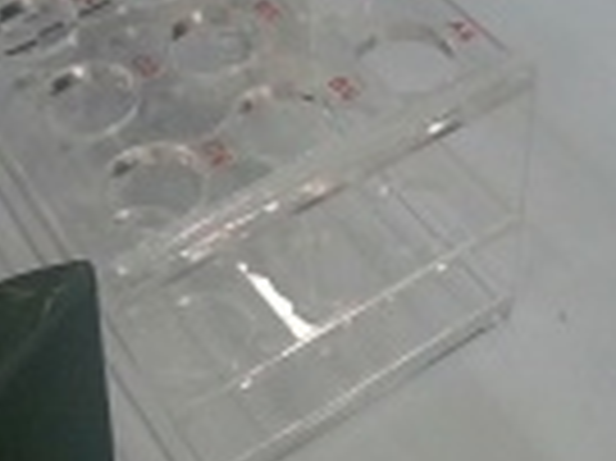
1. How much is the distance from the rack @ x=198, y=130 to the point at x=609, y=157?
The straight-line distance between the rack @ x=198, y=130 and the point at x=609, y=157 is 121mm.
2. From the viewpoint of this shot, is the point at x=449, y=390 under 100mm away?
No.
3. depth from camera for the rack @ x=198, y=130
The depth of the rack @ x=198, y=130 is 167mm.
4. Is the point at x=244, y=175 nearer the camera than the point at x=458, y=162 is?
Yes.
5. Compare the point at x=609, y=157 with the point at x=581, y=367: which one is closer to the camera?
Between the point at x=609, y=157 and the point at x=581, y=367, the one more in the foreground is the point at x=581, y=367.
